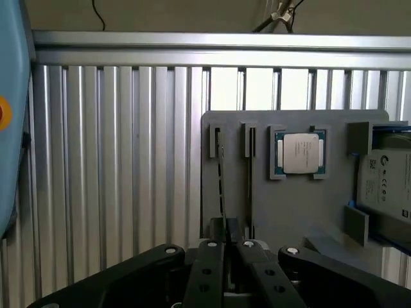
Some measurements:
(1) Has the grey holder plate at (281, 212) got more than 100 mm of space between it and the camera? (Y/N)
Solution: Y.
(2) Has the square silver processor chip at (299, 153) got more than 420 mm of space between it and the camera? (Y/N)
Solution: N.
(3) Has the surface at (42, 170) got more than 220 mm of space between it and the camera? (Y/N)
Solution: Y.
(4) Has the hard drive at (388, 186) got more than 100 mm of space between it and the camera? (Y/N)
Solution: Y.
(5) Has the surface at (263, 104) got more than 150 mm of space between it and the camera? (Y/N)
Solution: Y.
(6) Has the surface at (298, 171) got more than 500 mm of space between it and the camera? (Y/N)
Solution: N.
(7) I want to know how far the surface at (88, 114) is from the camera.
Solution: ~288 mm.
